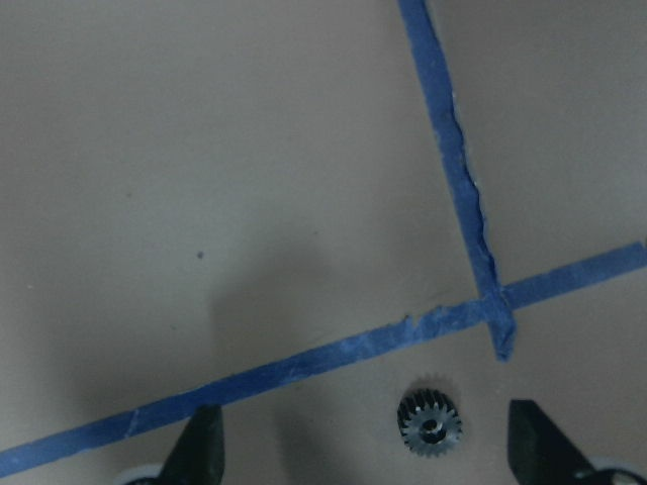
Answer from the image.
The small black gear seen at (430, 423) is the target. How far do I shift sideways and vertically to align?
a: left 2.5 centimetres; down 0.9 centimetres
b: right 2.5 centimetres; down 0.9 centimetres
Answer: b
